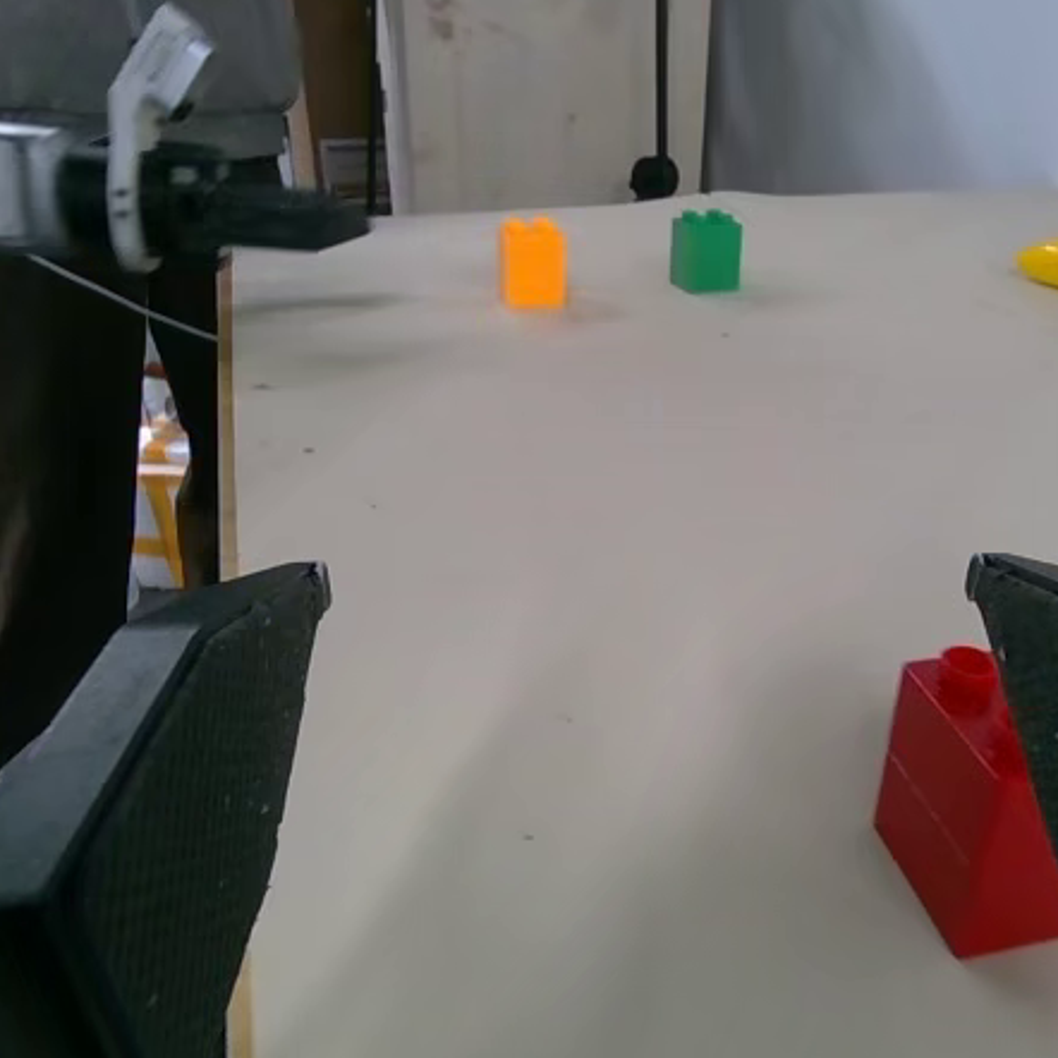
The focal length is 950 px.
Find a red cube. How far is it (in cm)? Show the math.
Location: (977, 810)
Edges: (907, 665), (1005, 950)
Apparent size = √((1005 − 907)² + (950 − 665)²) = 301 px
Physical size ≈ 4.8 cm
Depth = focal length × physical size / apparent size = 950 × 4.8 / 301 = 15.1 cm
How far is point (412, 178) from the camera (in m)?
1.141
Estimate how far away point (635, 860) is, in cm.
17.0
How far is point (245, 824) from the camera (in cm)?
7.7
